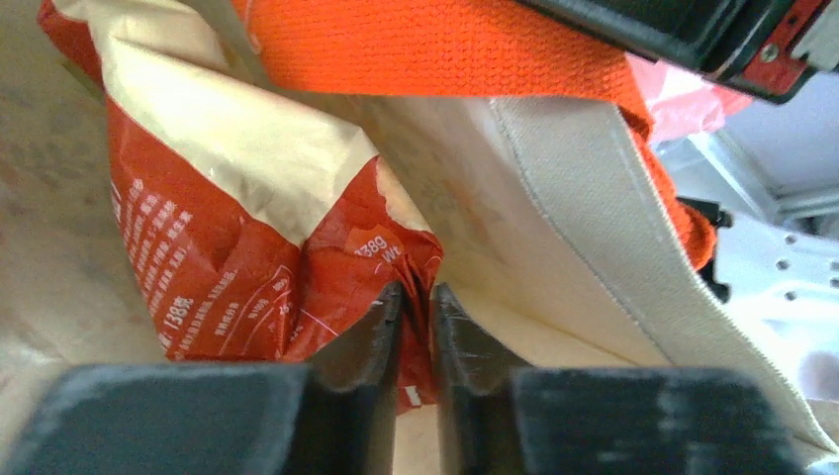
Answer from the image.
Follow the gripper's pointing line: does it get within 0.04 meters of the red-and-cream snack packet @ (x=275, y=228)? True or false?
False.
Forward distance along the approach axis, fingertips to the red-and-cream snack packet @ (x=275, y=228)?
1.5 centimeters from the fingertips.
